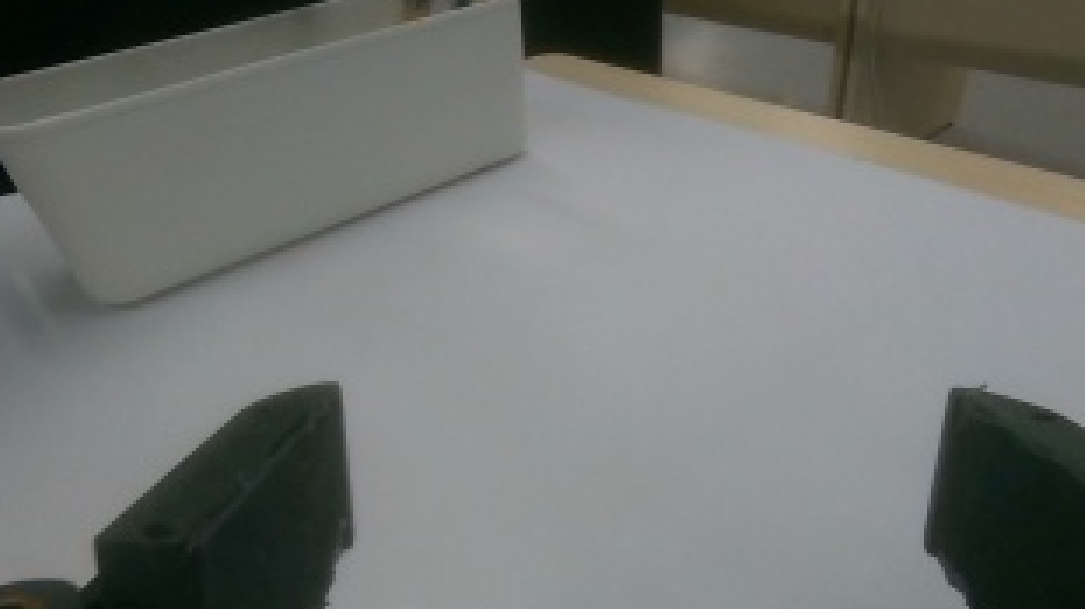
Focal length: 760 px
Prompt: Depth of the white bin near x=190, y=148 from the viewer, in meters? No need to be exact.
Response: 0.35

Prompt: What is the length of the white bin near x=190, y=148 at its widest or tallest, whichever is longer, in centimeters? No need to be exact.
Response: 25

